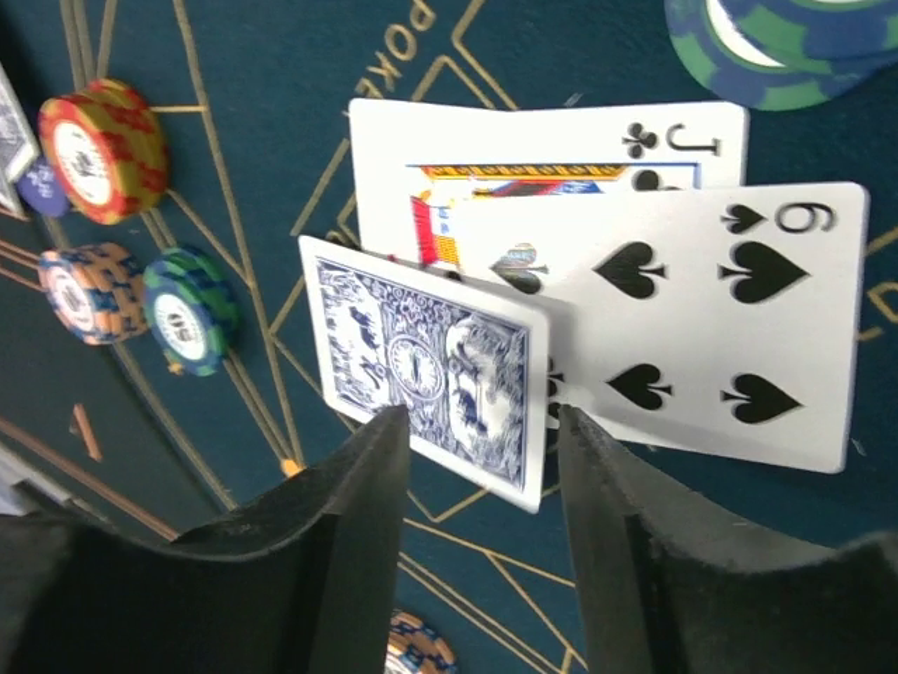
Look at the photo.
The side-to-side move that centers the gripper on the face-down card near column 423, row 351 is 0.7 in to the left.
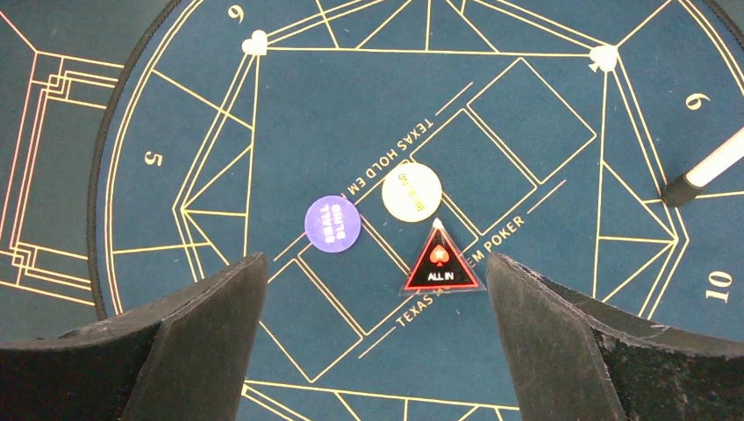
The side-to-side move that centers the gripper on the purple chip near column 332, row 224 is 1.5 in to the left.
